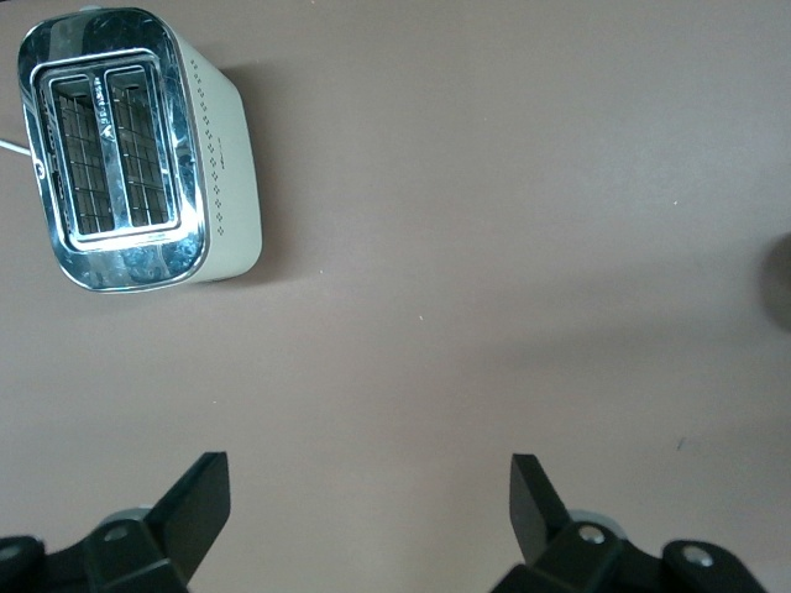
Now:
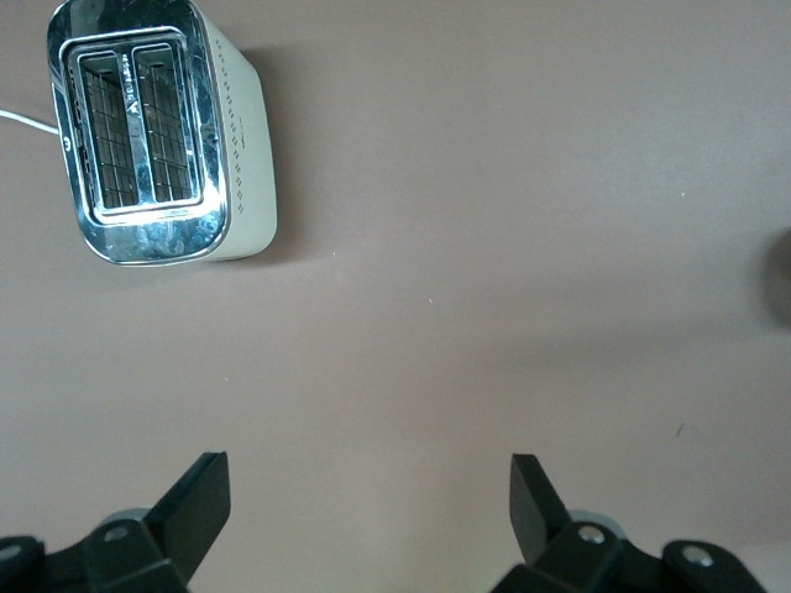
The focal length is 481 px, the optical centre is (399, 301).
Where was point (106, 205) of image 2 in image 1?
[82, 231]
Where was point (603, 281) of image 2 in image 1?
[597, 293]
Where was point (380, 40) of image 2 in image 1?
[362, 54]
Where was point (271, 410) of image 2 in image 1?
[261, 433]
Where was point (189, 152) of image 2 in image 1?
[165, 175]
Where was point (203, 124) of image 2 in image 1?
[178, 146]
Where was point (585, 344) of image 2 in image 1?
[580, 358]
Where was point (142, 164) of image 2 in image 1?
[118, 189]
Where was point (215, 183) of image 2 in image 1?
[193, 206]
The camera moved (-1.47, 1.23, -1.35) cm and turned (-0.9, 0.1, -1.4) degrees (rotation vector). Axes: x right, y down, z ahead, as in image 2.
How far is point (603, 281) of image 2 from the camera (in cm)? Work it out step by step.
In image 1: (597, 293)
Lens distortion: small
Without the rotation = (597, 293) rotated by (0.9, -0.1, 1.4) degrees = (596, 290)
Shift in y = 290 - 281 = 9 px, too small to triangulate
Depth by eye: about 61.5 cm
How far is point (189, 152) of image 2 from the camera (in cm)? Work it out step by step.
In image 1: (165, 175)
Lens distortion: small
Without the rotation = (165, 175) rotated by (0.9, -0.1, 1.4) degrees = (166, 161)
Shift in x = 166 - 189 = -23 px
Pixels from centre = 166 - 399 = -233 px
Depth = (focal length * move right - pixels from centre * move ahead) / shift = (481 * (-1.47) - (-233) * (-1.35)) / (-23) = (-707.07 - 314.55) / (-23) = -1021.62 / (-23) = 44.4 cm
